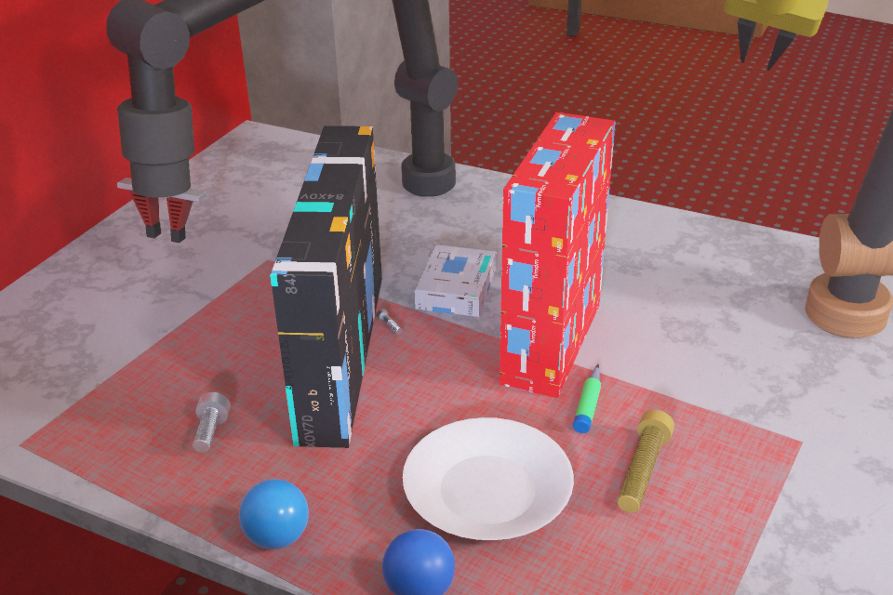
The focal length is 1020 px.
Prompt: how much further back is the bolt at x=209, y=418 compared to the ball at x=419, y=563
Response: 18.2cm.

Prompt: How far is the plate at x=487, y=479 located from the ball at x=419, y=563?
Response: 15.4cm.

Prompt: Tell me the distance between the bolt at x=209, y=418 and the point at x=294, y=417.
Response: 8.5cm.

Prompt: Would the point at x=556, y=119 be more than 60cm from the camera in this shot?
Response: Yes.

